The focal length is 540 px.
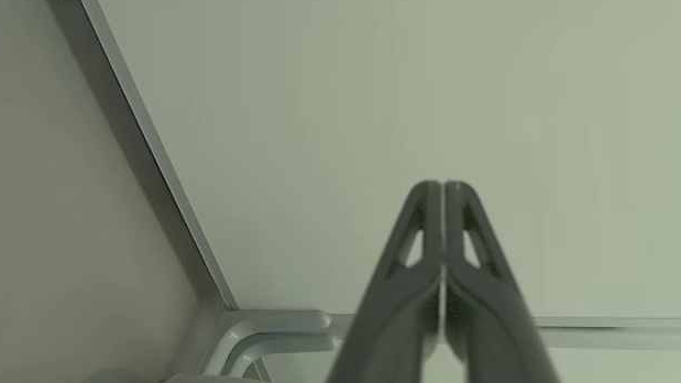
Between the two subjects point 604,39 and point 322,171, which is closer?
point 604,39

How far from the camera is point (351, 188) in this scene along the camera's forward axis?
2.384 ft

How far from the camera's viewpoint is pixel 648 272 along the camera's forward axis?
71.0 centimetres

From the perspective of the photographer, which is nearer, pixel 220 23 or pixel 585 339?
pixel 220 23

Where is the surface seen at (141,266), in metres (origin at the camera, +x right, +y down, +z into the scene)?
(-0.284, 0.109, 0.832)

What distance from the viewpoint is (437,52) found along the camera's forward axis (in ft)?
1.896

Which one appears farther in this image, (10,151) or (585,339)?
(585,339)

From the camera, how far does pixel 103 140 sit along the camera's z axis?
76.1 cm

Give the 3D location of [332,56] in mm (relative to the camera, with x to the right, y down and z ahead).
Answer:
(-7, -154, 610)

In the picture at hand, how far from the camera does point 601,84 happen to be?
0.554 meters

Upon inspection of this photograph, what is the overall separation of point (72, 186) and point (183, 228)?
0.249 meters

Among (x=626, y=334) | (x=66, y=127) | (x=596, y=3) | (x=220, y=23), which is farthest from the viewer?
(x=626, y=334)

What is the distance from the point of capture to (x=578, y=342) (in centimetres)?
82.4

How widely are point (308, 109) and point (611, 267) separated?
1.567 ft

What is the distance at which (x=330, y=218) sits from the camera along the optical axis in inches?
30.24

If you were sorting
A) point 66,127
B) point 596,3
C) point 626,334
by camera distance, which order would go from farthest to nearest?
point 626,334 > point 66,127 > point 596,3

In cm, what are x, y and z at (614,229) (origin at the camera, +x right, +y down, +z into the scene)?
(37.0, 5.2, 67.7)

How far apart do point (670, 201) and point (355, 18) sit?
17.94 inches

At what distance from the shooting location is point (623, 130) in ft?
1.910

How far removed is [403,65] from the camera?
0.597 metres

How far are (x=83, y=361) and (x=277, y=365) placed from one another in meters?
0.370

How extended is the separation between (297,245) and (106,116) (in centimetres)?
31.4

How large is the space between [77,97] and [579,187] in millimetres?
644
